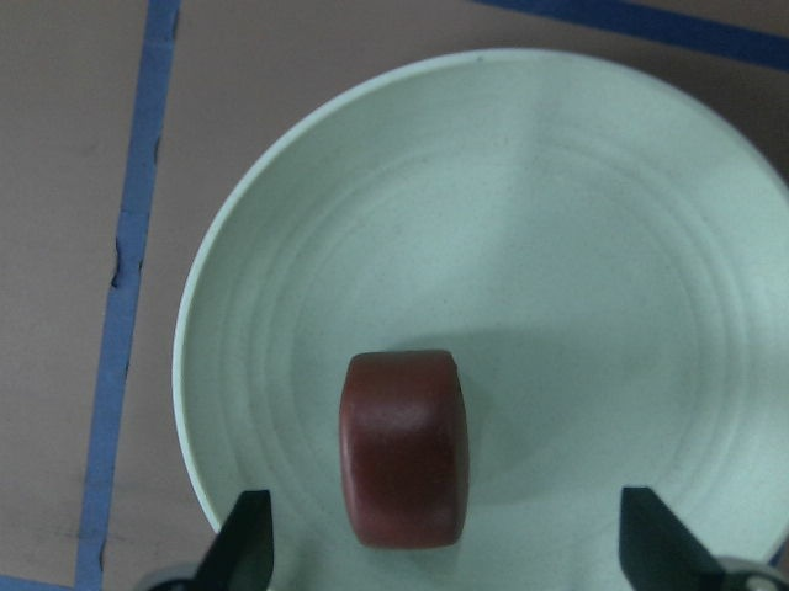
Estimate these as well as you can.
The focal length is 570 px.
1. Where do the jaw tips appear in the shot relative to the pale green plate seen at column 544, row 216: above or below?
below
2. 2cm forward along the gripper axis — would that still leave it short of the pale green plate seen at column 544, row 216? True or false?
true
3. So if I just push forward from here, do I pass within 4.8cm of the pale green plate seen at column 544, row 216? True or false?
false
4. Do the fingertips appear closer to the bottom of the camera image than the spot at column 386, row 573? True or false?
false
